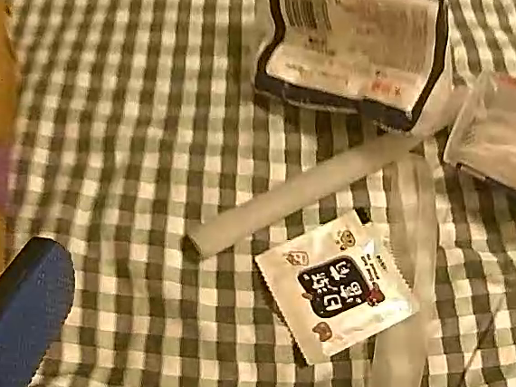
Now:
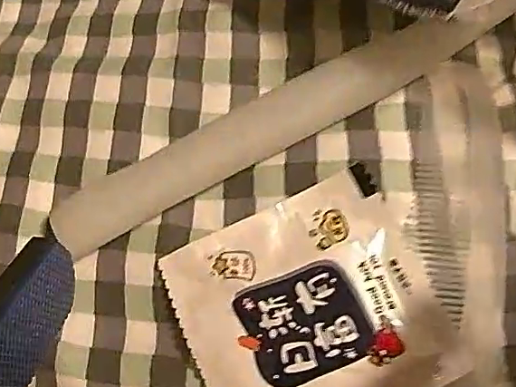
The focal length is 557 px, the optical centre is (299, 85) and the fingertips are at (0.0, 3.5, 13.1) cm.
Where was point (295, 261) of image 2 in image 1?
[329, 256]
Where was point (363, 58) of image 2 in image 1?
[360, 151]
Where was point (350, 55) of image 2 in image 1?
[353, 149]
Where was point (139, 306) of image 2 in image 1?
[243, 282]
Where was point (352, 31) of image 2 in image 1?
[353, 134]
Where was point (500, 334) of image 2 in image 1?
[433, 295]
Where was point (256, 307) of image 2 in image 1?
[310, 278]
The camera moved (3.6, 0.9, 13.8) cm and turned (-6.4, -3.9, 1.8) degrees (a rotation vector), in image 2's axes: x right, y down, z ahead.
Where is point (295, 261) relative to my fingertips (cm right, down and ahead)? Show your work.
In image 1: (329, 256)
Lens distortion: small
Without the rotation = (329, 256) rotated by (6.4, 3.9, -1.8) degrees = (370, 189)
Disparity in x = 370 - 295 = 75 px
Pixels from centre = 370 - 299 = 71 px
Depth = (focal length * move right - pixels from centre * move ahead) / disparity = (557 * 3.6 - 71 * 13.8) / 75 = (2005.2 - 979.8) / 75 = 1025.4 / 75 = 13.7 cm
Right of the camera ~ -0.1 cm
Down from the camera ~ 4.5 cm
Offset = (right, down, depth) - fingertips = (-0.1, 4.5, 13.7) - (0.0, 3.5, 13.1) = (-0.1, 1.0, 0.6) cm
Would the fingertips close on that exact spot? maybe
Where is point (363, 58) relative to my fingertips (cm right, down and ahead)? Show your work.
In image 1: (360, 151)
Lens distortion: small
Without the rotation = (360, 151) rotated by (6.4, 3.9, -1.8) degrees = (399, 86)
Disparity in x = 399 - 363 = 36 px
Pixels from centre = 399 - 299 = 100 px
Depth = (focal length * move right - pixels from centre * move ahead) / disparity = (557 * 3.6 - 100 * 13.8) / 36 = (2005.2 - 1380) / 36 = 625.2 / 36 = 17.4 cm
Right of the camera = (x - centre x) * depth / focal length = (363 - 299) * 17.4 / 557 = 2.0 cm
Down from the camera = (y - centre y) * depth / focal length = (58 - 85) * 17.4 / 557 = -0.8 cm
Offset = (right, down, depth) - fingertips = (2.0, -0.8, 17.4) - (0.0, 3.5, 13.1) = (2.0, -4.3, 4.3) cm
Would the fingertips close on that exact spot? no
